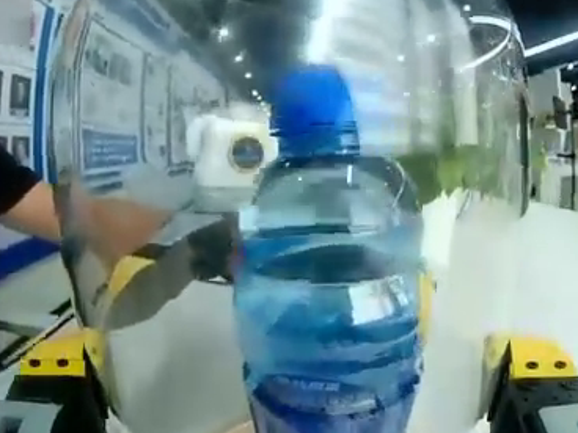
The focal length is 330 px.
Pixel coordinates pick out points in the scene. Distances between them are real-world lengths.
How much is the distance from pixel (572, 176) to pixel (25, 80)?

Around 499 centimetres.

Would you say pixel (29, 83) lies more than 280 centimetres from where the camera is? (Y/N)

N.

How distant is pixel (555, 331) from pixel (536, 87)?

Around 480 centimetres.

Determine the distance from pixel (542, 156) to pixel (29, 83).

Around 492 centimetres.

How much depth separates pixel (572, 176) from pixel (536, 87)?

Around 62 centimetres.

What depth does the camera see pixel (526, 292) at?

Around 38 centimetres.

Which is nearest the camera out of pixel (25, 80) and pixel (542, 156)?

Pixel (25, 80).

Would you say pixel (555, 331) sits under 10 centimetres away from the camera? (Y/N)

N.

